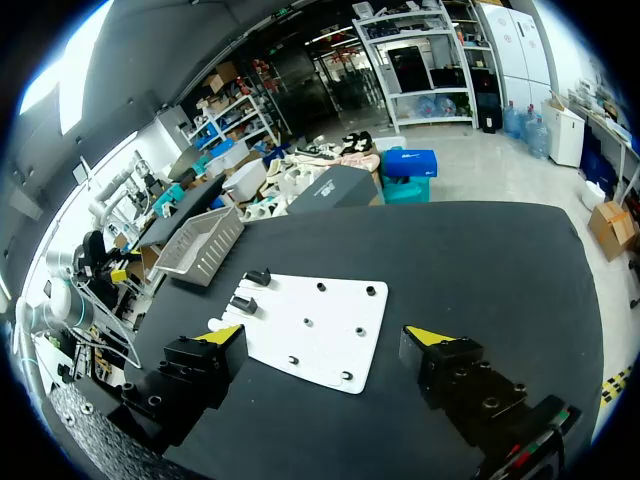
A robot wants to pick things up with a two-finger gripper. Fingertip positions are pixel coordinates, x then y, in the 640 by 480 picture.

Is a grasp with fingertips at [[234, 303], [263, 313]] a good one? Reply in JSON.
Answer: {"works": true}

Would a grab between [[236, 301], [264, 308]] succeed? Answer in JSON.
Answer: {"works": true}

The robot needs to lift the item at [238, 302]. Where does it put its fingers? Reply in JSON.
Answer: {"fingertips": [[244, 320], [253, 295]]}

